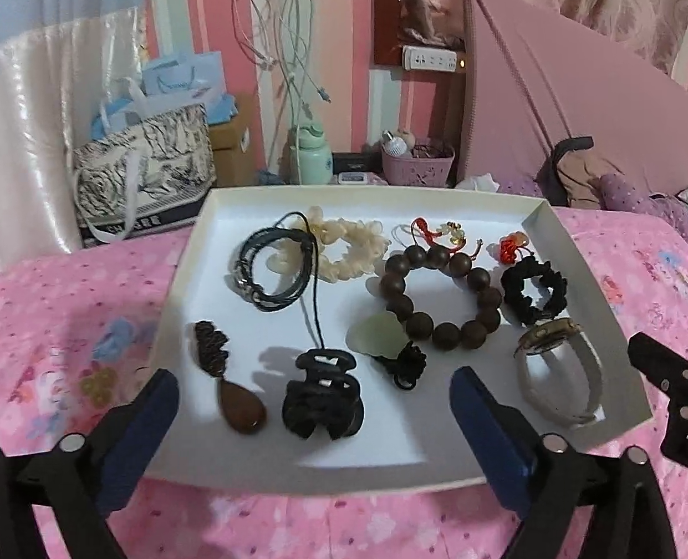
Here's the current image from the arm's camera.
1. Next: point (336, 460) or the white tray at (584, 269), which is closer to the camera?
point (336, 460)
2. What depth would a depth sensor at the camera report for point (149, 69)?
23.4 inches
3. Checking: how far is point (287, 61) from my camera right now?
28.0 inches
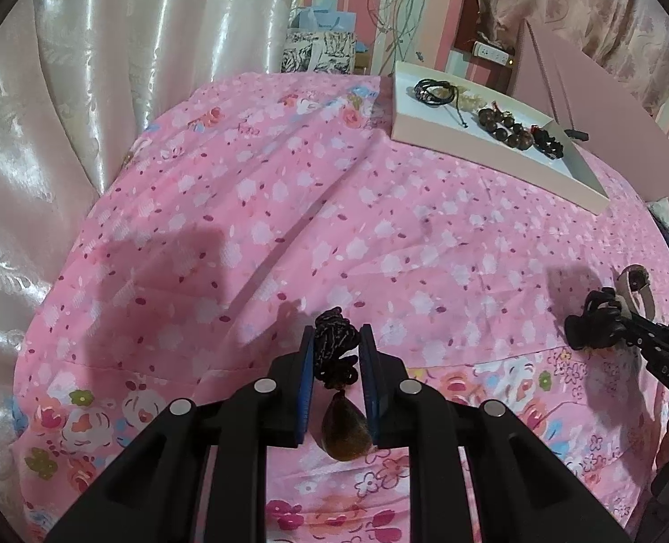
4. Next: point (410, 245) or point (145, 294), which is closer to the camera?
point (145, 294)
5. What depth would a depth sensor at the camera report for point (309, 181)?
8.4 inches
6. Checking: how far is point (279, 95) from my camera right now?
11.5 inches
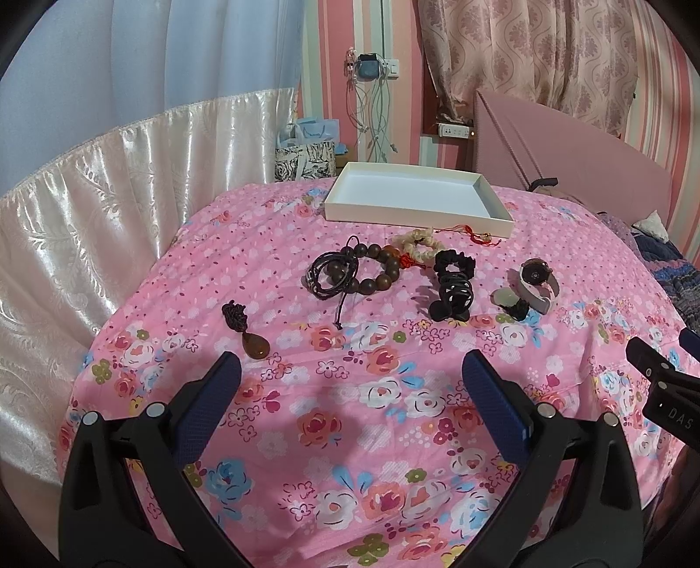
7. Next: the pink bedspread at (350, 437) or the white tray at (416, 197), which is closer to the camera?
the pink bedspread
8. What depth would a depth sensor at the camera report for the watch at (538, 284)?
12.5 inches
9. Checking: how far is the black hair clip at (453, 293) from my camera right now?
10.2 inches
